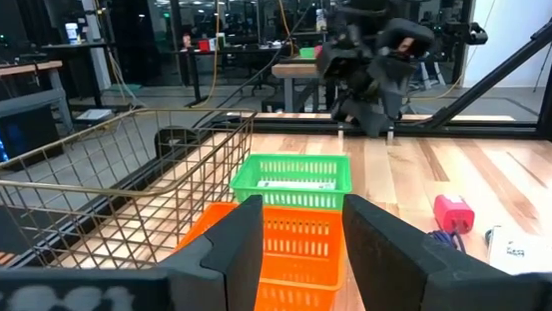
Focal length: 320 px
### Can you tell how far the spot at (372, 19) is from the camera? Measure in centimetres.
45.7 cm

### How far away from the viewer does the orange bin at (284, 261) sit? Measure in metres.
0.354 m

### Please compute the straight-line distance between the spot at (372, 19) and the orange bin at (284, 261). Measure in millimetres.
349 mm

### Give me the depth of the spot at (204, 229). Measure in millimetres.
342 mm

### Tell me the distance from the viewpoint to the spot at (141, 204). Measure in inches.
19.4 in

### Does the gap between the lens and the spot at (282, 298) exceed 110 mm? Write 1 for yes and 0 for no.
1

